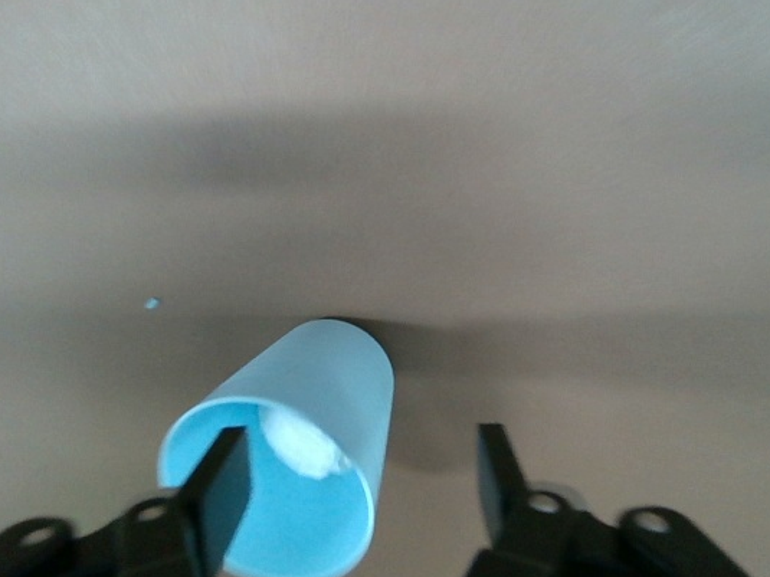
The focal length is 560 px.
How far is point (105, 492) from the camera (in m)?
0.31
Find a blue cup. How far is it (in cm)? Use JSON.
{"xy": [313, 400], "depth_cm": 17.3}
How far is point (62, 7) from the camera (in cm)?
23.1
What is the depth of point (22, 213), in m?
0.27
